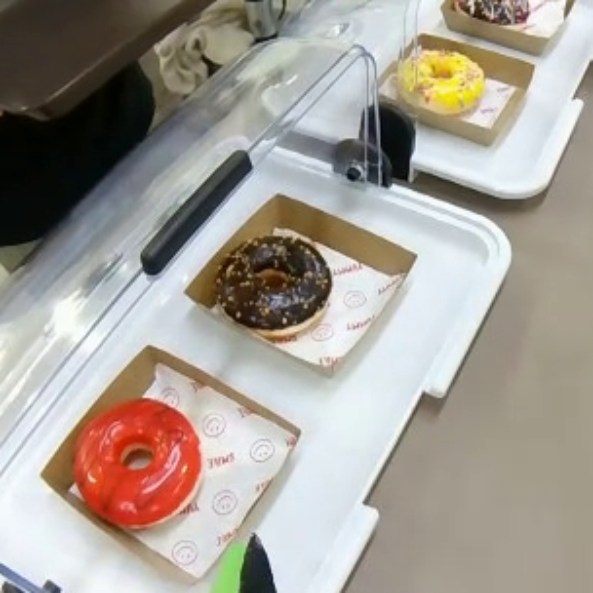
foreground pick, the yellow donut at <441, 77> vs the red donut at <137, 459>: the red donut
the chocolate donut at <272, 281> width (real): 9 cm
